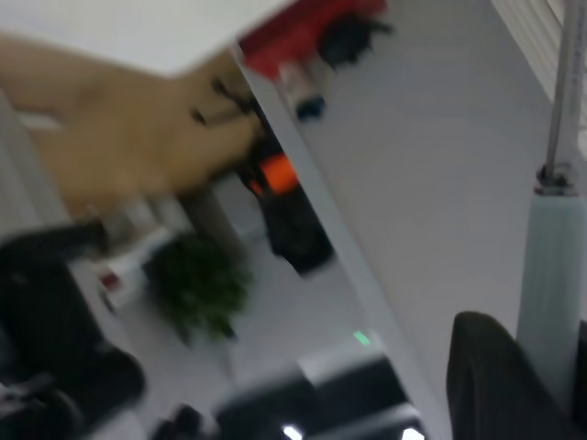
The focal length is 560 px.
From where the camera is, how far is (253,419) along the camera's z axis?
15.568 feet

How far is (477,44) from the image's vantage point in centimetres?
133.7

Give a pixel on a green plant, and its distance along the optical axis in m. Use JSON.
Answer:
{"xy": [197, 284], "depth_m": 4.511}

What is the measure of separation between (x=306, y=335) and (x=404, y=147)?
10.453 feet

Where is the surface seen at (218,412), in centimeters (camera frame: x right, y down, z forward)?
(-68.5, 157.6, 479.1)

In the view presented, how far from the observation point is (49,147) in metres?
3.07

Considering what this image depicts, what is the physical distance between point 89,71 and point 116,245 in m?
2.08

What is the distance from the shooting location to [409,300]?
149.4 centimetres

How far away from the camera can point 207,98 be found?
3.37 meters

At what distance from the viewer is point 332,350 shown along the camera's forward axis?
4368 millimetres

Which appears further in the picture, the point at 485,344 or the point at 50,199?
the point at 50,199

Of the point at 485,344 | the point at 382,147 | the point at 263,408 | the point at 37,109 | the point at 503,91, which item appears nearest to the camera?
the point at 485,344

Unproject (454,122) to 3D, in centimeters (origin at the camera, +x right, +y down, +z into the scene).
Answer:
(38.0, -25.7, 138.6)

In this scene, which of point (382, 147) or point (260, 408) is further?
point (260, 408)

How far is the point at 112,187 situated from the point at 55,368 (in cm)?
374.7

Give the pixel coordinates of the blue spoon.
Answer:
(550, 266)

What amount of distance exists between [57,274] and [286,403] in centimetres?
435.9

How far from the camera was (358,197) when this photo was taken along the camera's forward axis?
1.51 metres

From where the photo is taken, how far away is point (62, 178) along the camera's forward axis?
3.51m
